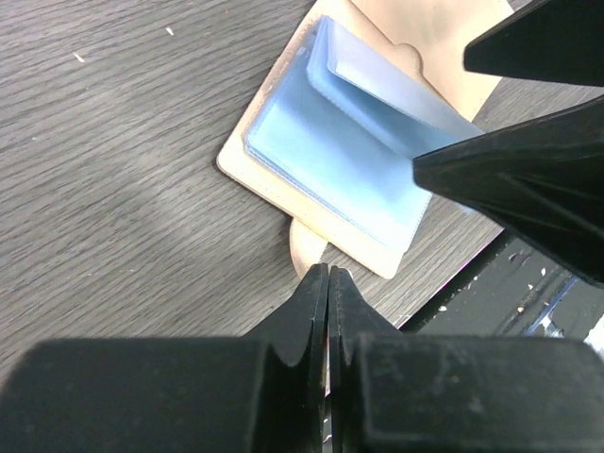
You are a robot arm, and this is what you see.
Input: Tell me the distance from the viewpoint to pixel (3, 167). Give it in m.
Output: 0.142 metres
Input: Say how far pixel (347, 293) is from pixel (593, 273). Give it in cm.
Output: 8.5 centimetres
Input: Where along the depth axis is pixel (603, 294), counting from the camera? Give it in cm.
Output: 29.3 centimetres
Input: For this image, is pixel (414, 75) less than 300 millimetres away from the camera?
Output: Yes
